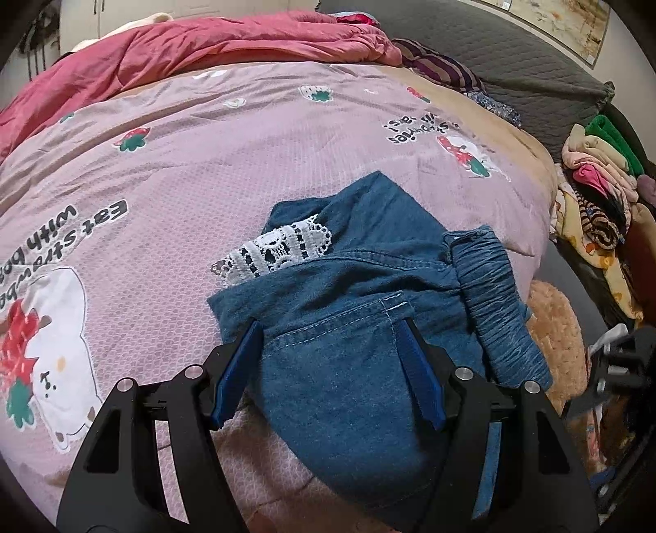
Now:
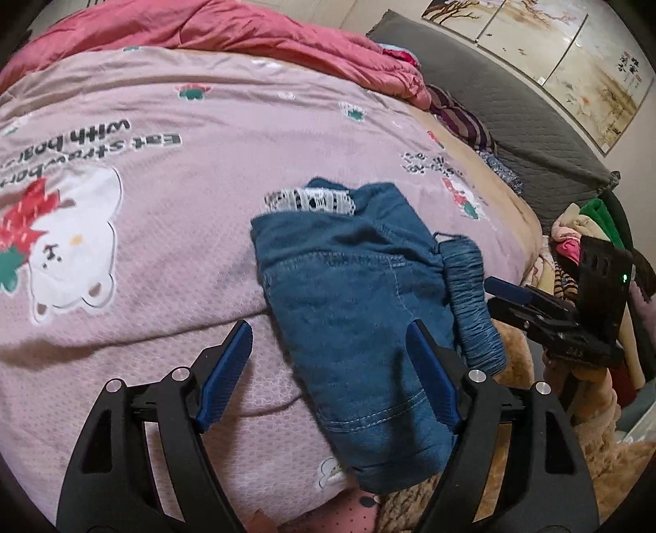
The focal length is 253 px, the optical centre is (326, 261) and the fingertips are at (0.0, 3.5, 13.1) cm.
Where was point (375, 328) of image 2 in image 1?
[374, 410]
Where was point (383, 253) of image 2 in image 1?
[375, 296]
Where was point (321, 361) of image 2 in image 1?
[318, 456]
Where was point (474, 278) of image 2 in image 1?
[503, 292]
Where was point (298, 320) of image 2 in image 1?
[281, 417]
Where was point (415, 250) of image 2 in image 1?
[418, 276]
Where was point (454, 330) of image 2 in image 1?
[484, 365]
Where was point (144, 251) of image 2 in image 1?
[118, 363]
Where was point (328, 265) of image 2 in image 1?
[301, 345]
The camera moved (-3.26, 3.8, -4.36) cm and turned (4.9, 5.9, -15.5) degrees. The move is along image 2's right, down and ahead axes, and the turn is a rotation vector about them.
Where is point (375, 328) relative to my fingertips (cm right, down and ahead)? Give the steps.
Match in image 1: (374, 410)
Lens distortion: too large to triangulate
Depth by eye ≈ 13.1 cm
Right of the camera = (x − centre x) × depth ÷ focal length = (375 − 326) × 13.1 ÷ 253 = 2.5 cm
Down from the camera = (y − centre y) × depth ÷ focal length = (328 − 261) × 13.1 ÷ 253 = 3.5 cm
From the fingertips = (right, down, depth) − fingertips = (2.5, 3.5, 13.1) − (0.0, 3.5, 13.1) = (2.5, 0.0, 0.0) cm
Would closing now pinch that exact spot? maybe
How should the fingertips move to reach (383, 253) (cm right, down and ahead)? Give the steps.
Match in image 1: (375, 296)
Lens distortion: small
With the camera's turn undone = (375, 296) rotated by (-4.9, -5.9, 15.5) degrees = (335, 326)
Parallax in y = 326 − 253 = 73 px
Pixels from centre = 326 − 261 = 65 px
Depth = (focal length × move down − pixels from centre × move ahead) ÷ parallax = (253 × 3.8 − 65 × (-4.36)) ÷ 73 = (961.4 − (-283.4)) ÷ 73 = 1244.8 ÷ 73 = 17.1 cm
Right of the camera = (x − centre x) × depth ÷ focal length = (383 − 326) × 17.1 ÷ 253 = 3.9 cm
Down from the camera = (y − centre y) × depth ÷ focal length = (253 − 261) × 17.1 ÷ 253 = -0.5 cm
From the fingertips = (right, down, depth) − fingertips = (3.9, -0.5, 17.1) − (0.0, 3.5, 13.1) = (3.9, -4.0, 4.0) cm
Would closing now pinch that exact spot? no
